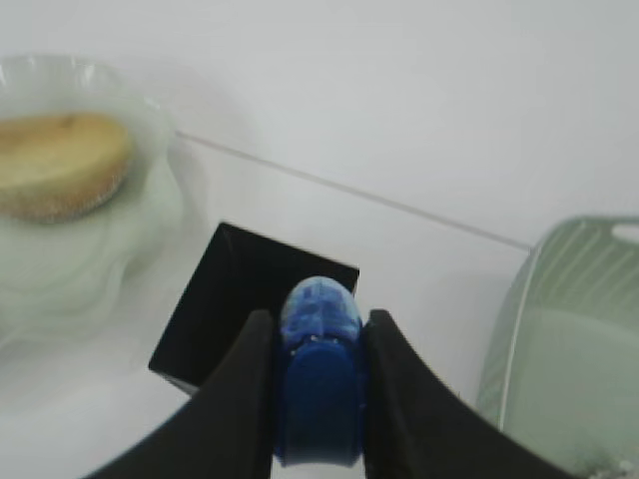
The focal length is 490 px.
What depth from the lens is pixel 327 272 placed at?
0.232 meters

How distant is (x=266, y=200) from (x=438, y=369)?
169 mm

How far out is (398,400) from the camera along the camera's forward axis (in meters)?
0.078

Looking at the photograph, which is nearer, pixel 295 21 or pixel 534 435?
pixel 534 435

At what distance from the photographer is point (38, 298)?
328 mm

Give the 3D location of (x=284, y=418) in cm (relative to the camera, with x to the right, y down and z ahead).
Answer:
(-0.7, 3.9, 9.7)

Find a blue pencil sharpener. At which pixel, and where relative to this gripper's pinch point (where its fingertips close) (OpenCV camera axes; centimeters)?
(319,380), offset (0.1, 0.6, -2.6)

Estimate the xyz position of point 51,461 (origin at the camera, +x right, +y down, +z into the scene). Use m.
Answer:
(-0.157, 0.140, 0.287)

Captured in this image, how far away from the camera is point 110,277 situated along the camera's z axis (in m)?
0.303

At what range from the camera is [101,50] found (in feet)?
1.417

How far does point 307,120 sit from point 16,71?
0.701 feet

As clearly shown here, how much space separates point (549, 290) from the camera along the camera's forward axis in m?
0.320

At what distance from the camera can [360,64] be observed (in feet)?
1.387

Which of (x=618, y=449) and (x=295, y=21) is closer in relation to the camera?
(x=618, y=449)

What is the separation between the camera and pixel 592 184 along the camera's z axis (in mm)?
370

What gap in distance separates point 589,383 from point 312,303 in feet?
0.886

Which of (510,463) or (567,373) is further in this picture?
(567,373)
